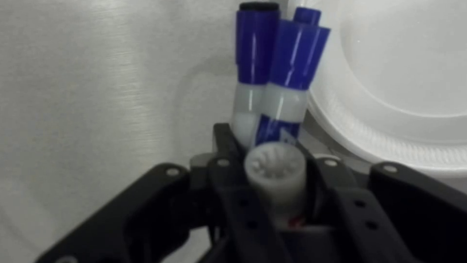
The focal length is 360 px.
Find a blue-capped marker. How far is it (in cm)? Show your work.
Location: (258, 13)
Edges: (252, 138), (259, 2)
Size in the image = sqrt((259 - 252)**2 + (138 - 2)**2) = 136 px
Physical size ~ 5.6 cm
Distance = focal length * physical size / size in the image = 360 * 5.6 / 136 = 14.8 cm
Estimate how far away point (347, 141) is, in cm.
24.3
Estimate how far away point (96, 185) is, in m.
0.316
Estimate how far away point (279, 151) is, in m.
0.131
